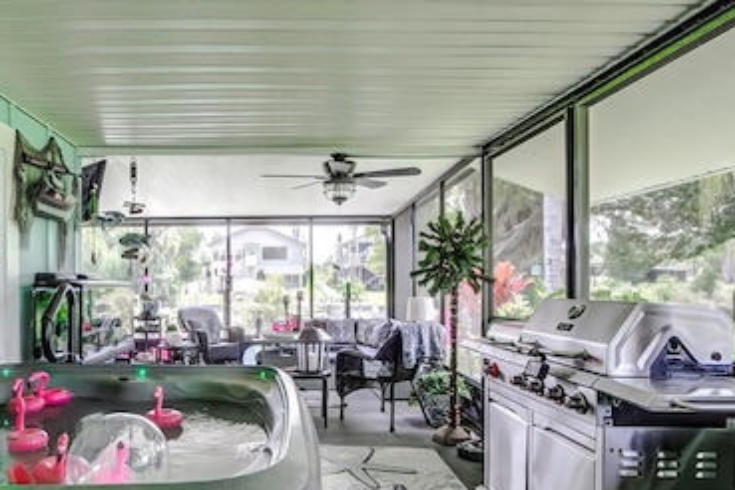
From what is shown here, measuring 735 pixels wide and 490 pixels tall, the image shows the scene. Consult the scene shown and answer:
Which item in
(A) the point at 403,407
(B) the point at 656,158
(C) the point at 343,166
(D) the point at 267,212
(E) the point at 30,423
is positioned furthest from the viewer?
(D) the point at 267,212

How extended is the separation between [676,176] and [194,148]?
351 centimetres

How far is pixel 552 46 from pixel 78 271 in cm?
401

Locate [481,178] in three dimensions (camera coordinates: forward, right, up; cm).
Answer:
(530, 100, 61)

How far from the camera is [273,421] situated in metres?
2.51

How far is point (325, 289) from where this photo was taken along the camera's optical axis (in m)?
9.33

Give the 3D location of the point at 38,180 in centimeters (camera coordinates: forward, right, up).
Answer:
(348, -247, 49)

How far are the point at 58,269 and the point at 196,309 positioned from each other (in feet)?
14.7

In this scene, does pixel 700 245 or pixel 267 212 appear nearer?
pixel 700 245

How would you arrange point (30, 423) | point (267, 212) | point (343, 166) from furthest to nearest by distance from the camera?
point (267, 212) → point (343, 166) → point (30, 423)

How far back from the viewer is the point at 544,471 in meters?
2.76

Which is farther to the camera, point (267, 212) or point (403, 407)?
point (267, 212)

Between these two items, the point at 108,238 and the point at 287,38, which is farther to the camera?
the point at 108,238

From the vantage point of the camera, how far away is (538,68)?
3.31 metres

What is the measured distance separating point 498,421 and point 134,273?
6106 millimetres

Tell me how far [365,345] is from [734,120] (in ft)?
17.5

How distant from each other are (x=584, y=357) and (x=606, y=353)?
0.49 ft

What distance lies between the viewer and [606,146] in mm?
3862

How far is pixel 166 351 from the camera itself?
6193mm

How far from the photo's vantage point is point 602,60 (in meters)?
3.27

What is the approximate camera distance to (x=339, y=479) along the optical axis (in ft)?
12.2

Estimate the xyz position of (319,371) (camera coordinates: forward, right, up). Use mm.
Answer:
(5638, -578, -1417)

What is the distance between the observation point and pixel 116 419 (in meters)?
2.10
